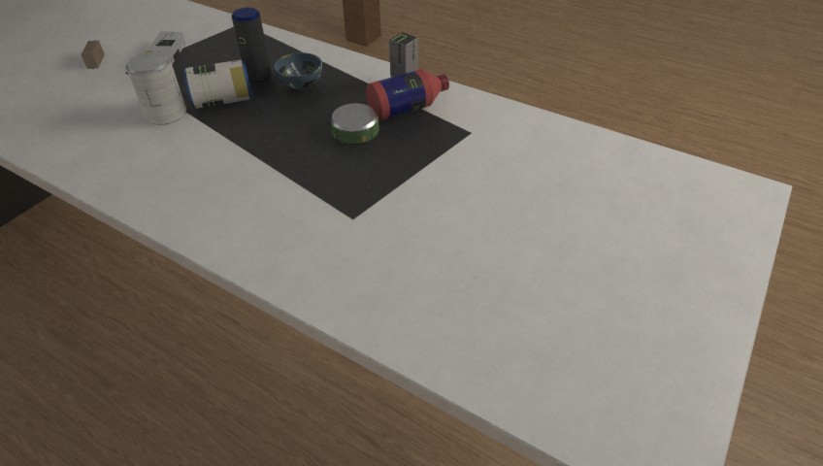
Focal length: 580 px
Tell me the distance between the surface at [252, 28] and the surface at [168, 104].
Approx. 212 mm
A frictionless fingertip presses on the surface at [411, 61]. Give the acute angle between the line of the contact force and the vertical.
Approx. 90°
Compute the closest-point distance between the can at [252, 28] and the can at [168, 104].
Approx. 138 mm
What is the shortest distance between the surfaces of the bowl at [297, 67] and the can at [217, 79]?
Approx. 53 mm
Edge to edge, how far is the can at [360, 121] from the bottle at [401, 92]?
Approx. 6 mm
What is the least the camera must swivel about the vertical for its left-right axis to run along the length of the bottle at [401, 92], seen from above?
Approx. 27°
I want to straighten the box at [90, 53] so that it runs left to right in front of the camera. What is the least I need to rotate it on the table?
Approx. 82°
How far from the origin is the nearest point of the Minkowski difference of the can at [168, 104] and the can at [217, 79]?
Approx. 14 mm
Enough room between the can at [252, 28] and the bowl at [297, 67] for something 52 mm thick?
No
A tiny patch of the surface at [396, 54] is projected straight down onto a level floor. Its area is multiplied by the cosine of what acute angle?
Approx. 90°
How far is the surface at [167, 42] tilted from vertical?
Approx. 89°
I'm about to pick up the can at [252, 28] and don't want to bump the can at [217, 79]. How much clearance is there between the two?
Approx. 17 mm
